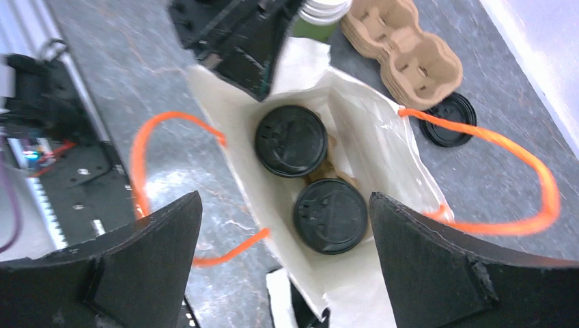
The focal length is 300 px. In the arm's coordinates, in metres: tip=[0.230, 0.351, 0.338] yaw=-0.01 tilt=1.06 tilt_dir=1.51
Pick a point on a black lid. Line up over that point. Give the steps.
Black lid: at (330, 212)
Where the gripper would land: (269, 211)
Error right in the picture ≈ 0.067 m
Error up in the picture ≈ -0.003 m
Picture right, in the arm's axes = (cos(yaw), sin(yaw)) = (cos(-0.01), sin(-0.01)) = (1.000, -0.010)
Picture up, in the arm's axes = (-sin(yaw), cos(yaw)) = (0.010, 1.000)
Move = error right * picture right + error up * picture up = 0.067 * (1.000, -0.010) + (-0.003) * (0.010, 1.000) = (0.067, -0.004) m
Goal = tip + move = (0.230, 0.351) + (0.067, -0.004) = (0.297, 0.347) m
Length of the move = sqrt(0.067^2 + (-0.004)^2) = 0.067 m
Lined up before moving (within 0.02 m)? 0.067 >= 0.02, so no
